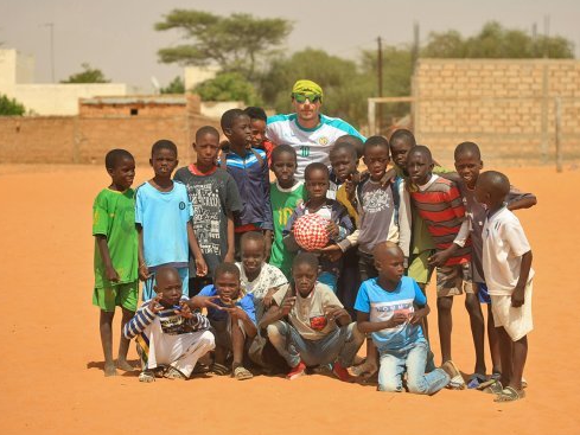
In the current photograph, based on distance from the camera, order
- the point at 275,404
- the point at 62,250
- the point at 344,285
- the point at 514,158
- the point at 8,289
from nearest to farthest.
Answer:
1. the point at 275,404
2. the point at 344,285
3. the point at 8,289
4. the point at 62,250
5. the point at 514,158

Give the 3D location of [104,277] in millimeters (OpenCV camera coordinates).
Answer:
(-1334, 436, 6960)

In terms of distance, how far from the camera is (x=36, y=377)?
6883 millimetres

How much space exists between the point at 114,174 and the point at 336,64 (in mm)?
58202

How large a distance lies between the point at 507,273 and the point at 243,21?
5692cm

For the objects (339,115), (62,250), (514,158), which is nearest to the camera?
(62,250)

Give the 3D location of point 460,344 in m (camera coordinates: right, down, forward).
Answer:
(1.48, 1.10, 8.33)

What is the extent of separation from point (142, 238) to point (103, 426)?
1.68m

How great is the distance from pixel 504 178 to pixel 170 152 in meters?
2.33

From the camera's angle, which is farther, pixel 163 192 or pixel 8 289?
pixel 8 289

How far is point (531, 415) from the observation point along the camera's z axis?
5.87m

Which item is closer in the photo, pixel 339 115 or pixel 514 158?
pixel 514 158

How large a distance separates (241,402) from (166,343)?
926 mm

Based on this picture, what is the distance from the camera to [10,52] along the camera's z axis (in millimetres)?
64623

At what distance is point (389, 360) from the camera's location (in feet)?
21.2

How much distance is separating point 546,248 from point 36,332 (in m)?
7.67

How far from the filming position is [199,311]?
22.9 ft

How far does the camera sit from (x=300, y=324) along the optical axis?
672 centimetres

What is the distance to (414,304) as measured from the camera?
6534mm

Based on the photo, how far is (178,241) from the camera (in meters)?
6.89

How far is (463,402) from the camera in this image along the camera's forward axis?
612 cm

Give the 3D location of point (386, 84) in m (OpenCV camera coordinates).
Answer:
(5.74, -7.93, 57.30)

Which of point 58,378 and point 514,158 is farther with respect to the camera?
point 514,158
